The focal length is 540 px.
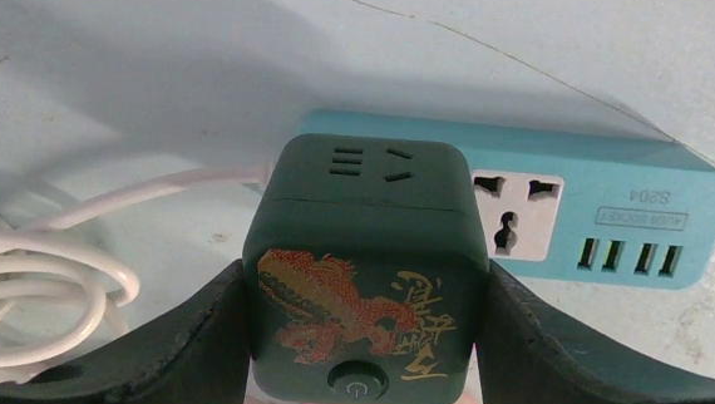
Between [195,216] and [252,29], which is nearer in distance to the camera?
[252,29]

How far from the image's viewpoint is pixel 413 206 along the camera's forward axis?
0.425ft

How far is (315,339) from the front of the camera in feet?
0.42

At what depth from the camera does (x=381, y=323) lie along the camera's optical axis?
126 mm

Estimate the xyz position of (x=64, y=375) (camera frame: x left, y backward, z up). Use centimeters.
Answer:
(3.9, -7.3, -2.3)

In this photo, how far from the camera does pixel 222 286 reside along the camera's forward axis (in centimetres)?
11.7

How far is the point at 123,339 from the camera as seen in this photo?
91 millimetres

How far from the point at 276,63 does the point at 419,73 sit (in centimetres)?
5.4

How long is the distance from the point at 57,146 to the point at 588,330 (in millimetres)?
211

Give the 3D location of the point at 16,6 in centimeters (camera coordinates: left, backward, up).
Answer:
(12.4, -19.9, 7.1)

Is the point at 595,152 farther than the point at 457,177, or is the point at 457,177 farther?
the point at 595,152

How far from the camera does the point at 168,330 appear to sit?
0.308ft

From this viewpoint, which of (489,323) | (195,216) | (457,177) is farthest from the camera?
(195,216)

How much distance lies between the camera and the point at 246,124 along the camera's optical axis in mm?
213

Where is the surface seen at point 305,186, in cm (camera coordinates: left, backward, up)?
(1.3, -13.5, 0.4)

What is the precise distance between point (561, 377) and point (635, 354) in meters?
0.02

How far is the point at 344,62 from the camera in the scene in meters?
0.20

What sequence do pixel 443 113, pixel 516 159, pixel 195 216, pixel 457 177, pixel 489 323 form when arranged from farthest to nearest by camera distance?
pixel 195 216 > pixel 443 113 > pixel 516 159 > pixel 457 177 > pixel 489 323

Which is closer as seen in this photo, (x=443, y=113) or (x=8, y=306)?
(x=443, y=113)

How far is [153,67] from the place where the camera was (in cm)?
20.5

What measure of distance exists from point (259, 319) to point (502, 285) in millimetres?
56

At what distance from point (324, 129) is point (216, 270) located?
8.4 centimetres

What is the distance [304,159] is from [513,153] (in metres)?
0.07
